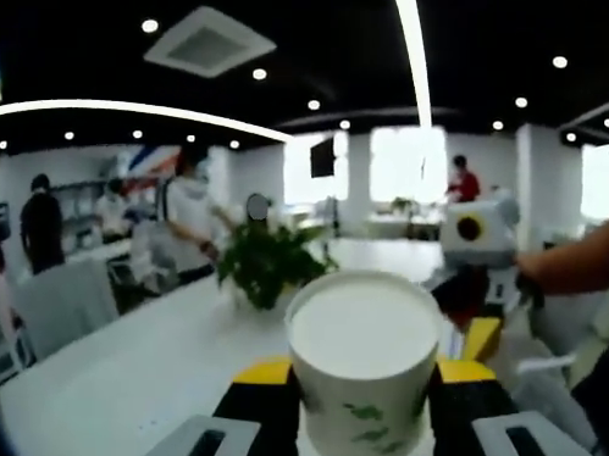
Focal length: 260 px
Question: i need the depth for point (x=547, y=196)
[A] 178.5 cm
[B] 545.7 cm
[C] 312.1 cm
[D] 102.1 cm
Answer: [C] 312.1 cm

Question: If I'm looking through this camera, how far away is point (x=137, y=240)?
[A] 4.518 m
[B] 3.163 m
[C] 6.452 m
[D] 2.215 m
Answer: [D] 2.215 m

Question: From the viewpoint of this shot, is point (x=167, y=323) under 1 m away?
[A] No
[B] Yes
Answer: [B] Yes

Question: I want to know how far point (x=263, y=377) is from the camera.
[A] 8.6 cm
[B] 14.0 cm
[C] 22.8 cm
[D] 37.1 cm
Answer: [A] 8.6 cm

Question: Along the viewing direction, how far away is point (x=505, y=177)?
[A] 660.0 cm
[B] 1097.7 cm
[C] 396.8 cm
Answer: [C] 396.8 cm

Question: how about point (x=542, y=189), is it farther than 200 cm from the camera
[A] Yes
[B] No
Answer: [A] Yes

